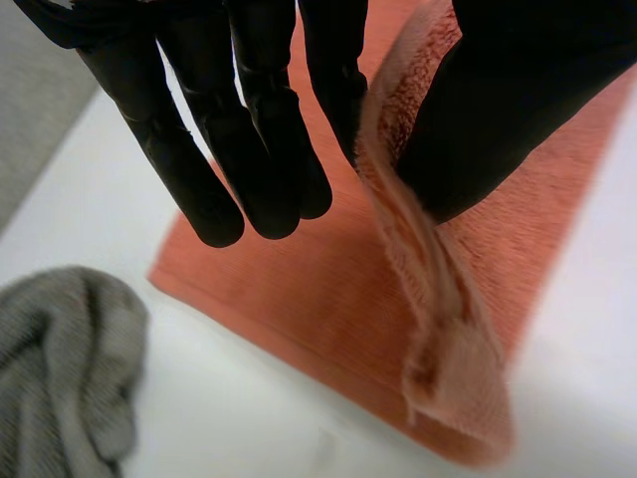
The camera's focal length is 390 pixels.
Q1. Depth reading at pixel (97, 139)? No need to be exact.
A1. About 52 centimeters from the camera.

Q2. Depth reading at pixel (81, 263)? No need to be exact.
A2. About 42 centimeters from the camera.

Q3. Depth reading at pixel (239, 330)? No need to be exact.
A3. About 25 centimeters from the camera.

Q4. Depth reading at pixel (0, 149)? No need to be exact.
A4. About 52 centimeters from the camera.

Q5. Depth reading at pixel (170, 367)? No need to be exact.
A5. About 27 centimeters from the camera.

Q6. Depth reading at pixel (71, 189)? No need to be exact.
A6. About 50 centimeters from the camera.

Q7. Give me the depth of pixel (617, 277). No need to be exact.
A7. 20 centimeters.

